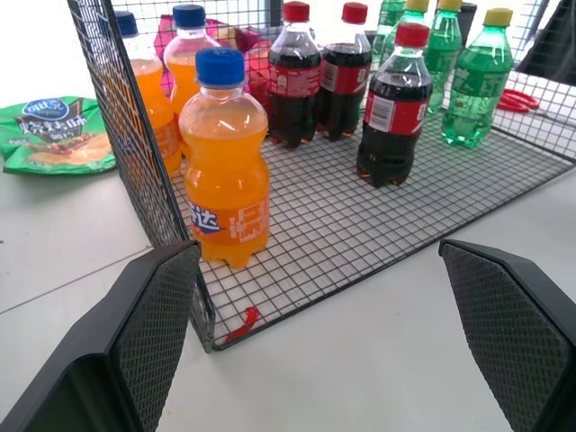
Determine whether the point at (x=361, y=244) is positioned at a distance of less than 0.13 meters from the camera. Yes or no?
No.
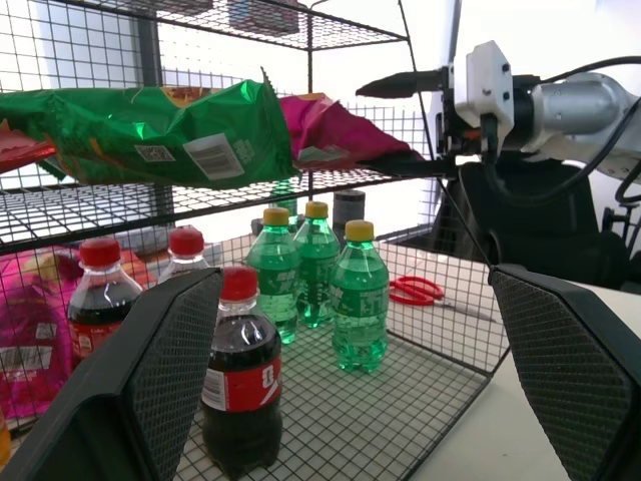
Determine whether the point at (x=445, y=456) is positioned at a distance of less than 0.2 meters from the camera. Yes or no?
No.
